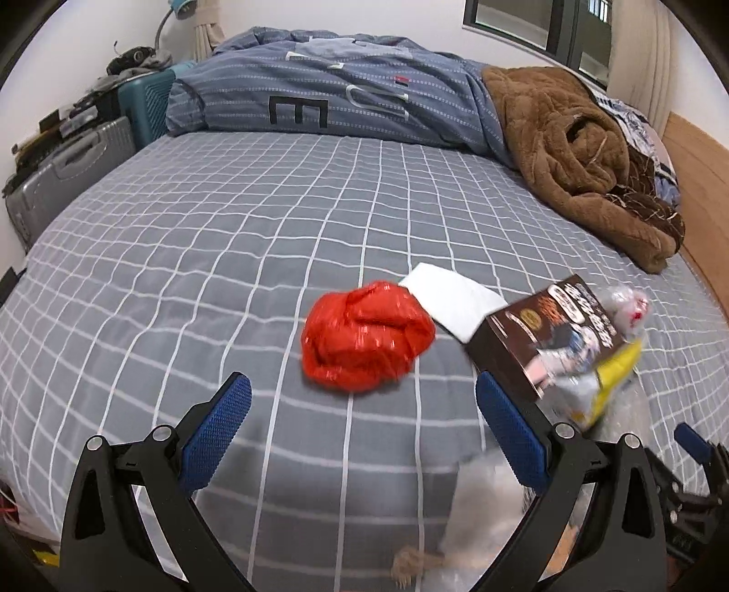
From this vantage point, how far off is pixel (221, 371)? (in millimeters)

183 millimeters.

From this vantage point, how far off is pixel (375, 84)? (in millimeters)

524 millimeters.

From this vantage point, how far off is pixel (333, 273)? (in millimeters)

264 millimeters.

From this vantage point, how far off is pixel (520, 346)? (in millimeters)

172 millimeters.

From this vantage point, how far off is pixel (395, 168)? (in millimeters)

500 millimeters.

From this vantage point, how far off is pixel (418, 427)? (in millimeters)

176 millimeters.

